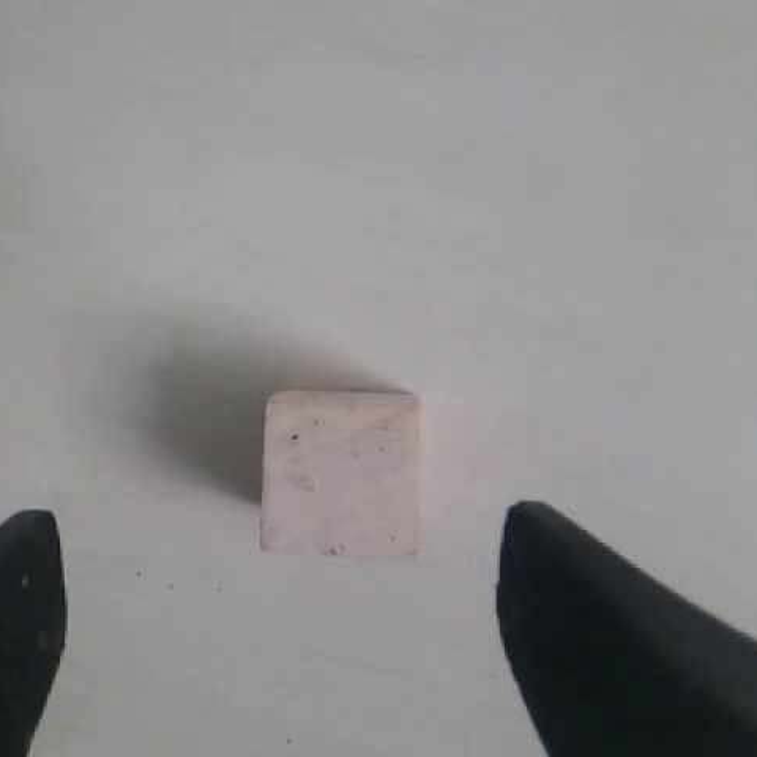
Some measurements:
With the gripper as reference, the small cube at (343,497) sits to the right.
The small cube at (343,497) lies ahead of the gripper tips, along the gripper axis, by 69 millimeters.
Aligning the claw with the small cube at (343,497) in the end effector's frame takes 17 millimeters to the right and 30 millimeters down.
